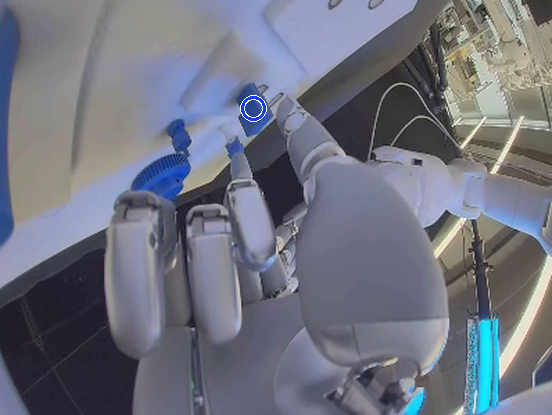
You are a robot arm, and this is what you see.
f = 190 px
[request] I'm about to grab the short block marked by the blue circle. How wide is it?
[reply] 0.024 metres.
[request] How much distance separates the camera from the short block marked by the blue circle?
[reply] 0.126 metres.
